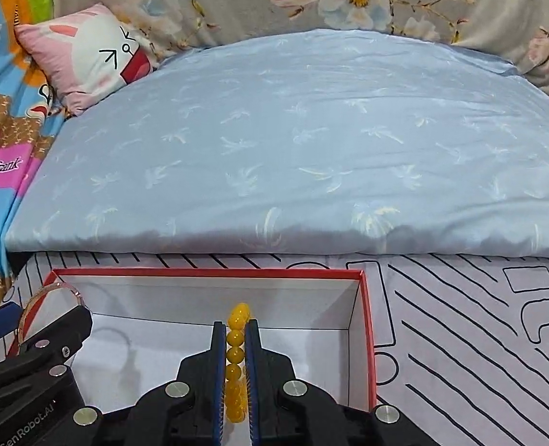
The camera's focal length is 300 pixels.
- How far does the surface at x=291, y=108 lie from the point of view of this shot?
- ~0.409 m
- What's the 3D distance the surface at x=311, y=193 to the surface at x=130, y=163?
- ~0.238 m
- Next: depth of the surface at x=311, y=193 minus depth of the surface at x=173, y=313.
- ~0.056 m
- What distance is the surface at x=130, y=163 from the camera at?
- ~0.348 m
- What's the z-distance of the surface at x=109, y=177 from the camera?
- ~0.329 m
